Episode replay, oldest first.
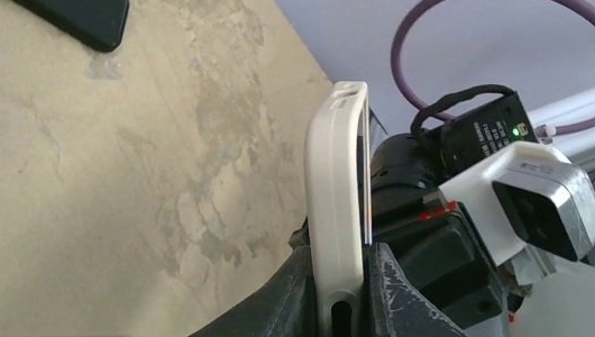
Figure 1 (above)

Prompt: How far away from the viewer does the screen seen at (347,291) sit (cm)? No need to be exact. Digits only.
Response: 11

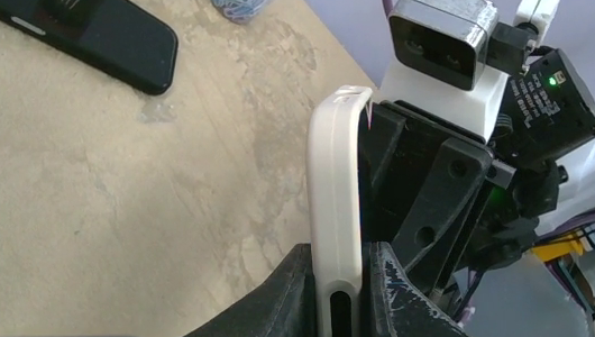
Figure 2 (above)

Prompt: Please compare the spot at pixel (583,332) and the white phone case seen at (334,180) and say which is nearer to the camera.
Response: white phone case seen at (334,180)

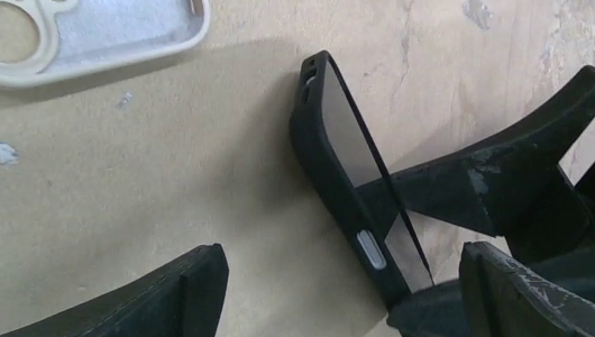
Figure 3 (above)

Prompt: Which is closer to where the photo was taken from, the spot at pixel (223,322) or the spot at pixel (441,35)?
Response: spot at pixel (223,322)

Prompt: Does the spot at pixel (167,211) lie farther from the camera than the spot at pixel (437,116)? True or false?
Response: false

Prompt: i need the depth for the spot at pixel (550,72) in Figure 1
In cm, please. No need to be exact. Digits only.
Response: 68

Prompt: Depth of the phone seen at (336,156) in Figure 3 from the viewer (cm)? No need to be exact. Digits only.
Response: 17

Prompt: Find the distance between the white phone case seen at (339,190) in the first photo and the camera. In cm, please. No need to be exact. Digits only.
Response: 11

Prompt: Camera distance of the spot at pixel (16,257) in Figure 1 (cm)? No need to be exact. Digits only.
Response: 31

